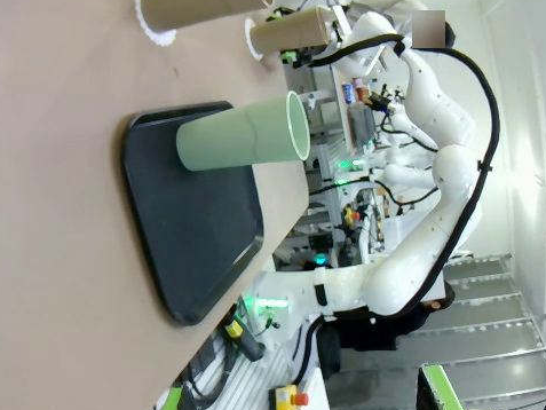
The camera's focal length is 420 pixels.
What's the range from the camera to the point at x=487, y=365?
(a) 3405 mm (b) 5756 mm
a
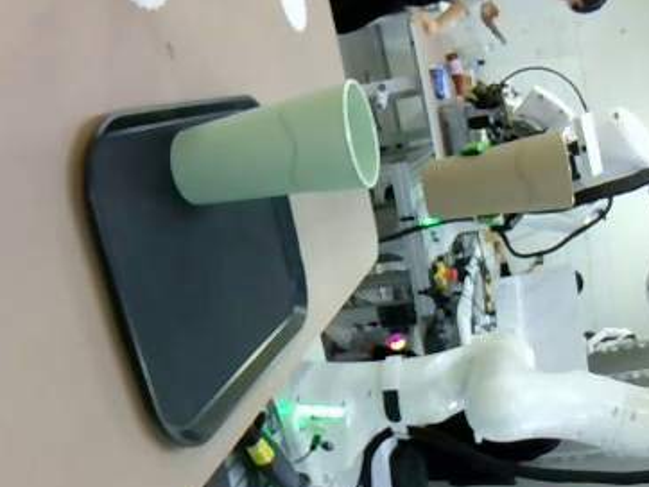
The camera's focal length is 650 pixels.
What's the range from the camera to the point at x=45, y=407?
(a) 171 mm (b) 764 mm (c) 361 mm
c
